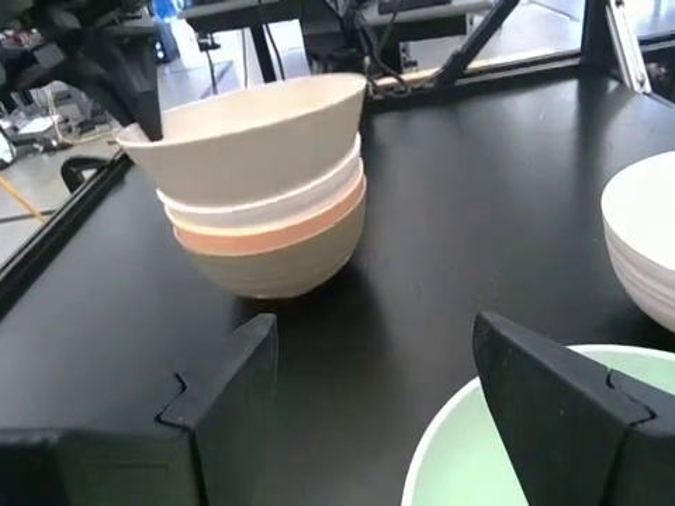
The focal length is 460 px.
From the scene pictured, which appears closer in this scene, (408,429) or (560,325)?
(408,429)

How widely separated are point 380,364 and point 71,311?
0.302 m

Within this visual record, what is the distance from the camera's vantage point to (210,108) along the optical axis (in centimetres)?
39.0

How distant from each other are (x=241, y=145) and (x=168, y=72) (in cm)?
640.7

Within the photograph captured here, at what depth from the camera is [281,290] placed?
339 millimetres

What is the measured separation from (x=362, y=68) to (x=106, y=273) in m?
0.463

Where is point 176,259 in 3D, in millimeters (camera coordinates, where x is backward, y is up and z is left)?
(-459, -7, 163)

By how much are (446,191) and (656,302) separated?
0.251m

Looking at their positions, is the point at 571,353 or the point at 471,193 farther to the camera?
the point at 471,193

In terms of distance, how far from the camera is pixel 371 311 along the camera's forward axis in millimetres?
343

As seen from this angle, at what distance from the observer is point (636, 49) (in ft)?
1.994

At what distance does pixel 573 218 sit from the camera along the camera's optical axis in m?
0.389

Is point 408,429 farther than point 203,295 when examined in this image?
No

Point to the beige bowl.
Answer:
(252, 120)

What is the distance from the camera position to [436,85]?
700 mm

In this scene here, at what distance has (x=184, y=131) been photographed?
37.6 cm

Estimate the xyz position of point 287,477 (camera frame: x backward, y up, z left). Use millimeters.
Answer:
(-248, -123, 27)

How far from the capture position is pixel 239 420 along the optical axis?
7.6cm
